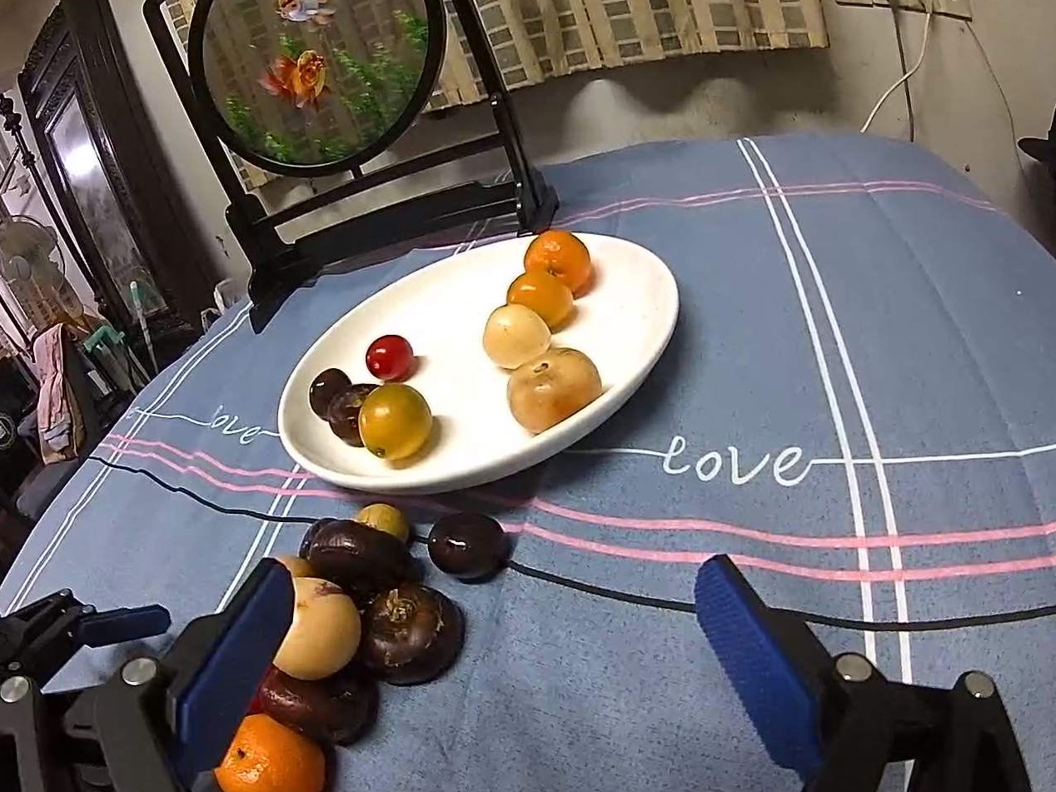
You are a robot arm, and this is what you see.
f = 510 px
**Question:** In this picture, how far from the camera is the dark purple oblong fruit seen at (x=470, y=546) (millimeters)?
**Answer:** 200

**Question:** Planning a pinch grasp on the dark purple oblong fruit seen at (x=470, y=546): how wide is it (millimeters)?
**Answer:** 33

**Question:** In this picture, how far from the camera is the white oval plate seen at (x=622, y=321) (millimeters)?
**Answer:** 301

